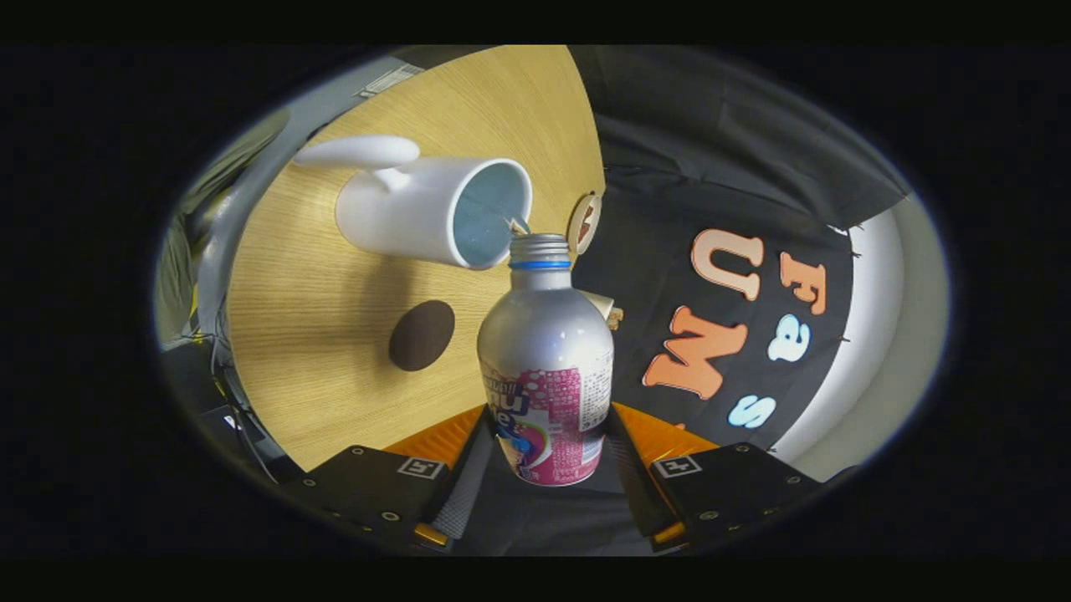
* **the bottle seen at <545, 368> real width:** 6.2 centimeters
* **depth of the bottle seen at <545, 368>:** 10.7 centimeters
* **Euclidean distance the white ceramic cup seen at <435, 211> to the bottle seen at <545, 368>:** 9.8 centimeters
